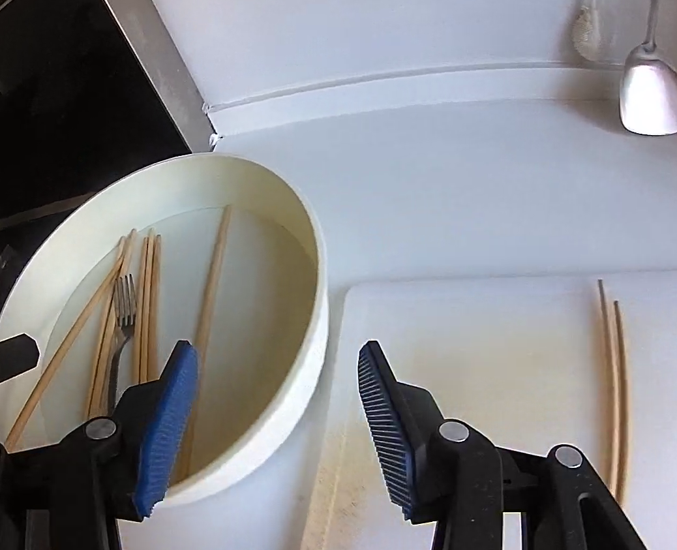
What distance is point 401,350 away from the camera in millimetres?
248

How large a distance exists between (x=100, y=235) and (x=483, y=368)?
34.1 cm

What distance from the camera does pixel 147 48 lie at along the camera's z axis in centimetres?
31.8

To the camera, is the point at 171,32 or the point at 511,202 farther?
the point at 171,32

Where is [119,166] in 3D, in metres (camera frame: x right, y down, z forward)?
(-0.260, -0.131, 0.418)

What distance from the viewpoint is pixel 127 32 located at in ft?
0.939

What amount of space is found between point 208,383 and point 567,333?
0.769ft

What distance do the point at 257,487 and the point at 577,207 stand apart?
0.319 meters

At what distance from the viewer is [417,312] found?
0.261 meters

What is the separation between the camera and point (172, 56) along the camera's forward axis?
14.29 inches

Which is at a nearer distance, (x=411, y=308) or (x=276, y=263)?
(x=411, y=308)

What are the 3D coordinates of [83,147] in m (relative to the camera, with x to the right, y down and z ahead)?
(-0.302, -0.154, 0.392)

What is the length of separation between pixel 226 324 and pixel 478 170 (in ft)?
0.819

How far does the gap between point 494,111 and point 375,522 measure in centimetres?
39.1

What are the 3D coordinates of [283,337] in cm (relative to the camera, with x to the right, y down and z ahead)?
(-3.5, 4.0, 25.4)

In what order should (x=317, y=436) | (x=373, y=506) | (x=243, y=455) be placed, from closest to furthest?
(x=243, y=455) < (x=373, y=506) < (x=317, y=436)

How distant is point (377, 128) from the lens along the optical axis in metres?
0.403

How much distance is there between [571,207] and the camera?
29.2cm

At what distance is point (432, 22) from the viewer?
34.5 cm

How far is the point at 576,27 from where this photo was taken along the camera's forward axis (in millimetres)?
314

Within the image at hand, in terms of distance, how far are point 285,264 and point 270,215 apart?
0.049 meters

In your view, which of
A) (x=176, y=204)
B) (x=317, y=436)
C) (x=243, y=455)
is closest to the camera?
(x=243, y=455)

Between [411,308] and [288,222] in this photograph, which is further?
[288,222]
